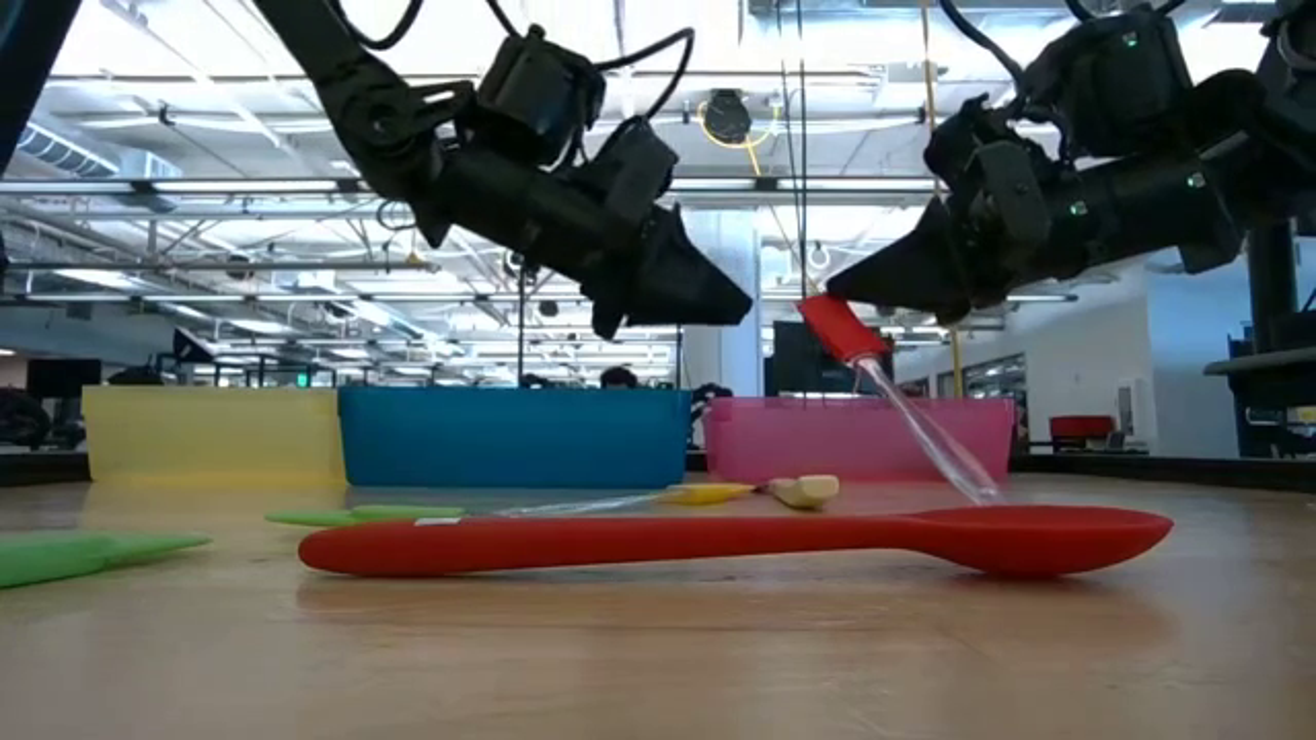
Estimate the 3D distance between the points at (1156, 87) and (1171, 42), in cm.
4.8
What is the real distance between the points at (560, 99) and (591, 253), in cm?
10.8
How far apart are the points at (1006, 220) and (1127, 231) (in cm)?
11.1
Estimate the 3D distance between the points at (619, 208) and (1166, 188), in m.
0.291
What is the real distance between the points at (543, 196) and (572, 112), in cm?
7.2
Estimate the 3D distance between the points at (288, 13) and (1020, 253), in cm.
44.4
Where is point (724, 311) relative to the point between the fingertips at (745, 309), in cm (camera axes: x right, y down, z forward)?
-1.2, 0.1, 0.8
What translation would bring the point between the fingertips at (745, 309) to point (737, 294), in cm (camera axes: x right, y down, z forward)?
-0.7, -0.8, -1.4
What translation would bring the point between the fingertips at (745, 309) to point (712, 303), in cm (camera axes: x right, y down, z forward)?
-2.3, -0.2, -1.8
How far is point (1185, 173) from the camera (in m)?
0.357
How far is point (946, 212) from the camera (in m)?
0.373
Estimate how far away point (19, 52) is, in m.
0.398
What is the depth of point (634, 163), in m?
0.349
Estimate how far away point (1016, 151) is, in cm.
31.3
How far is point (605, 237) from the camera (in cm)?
35.1
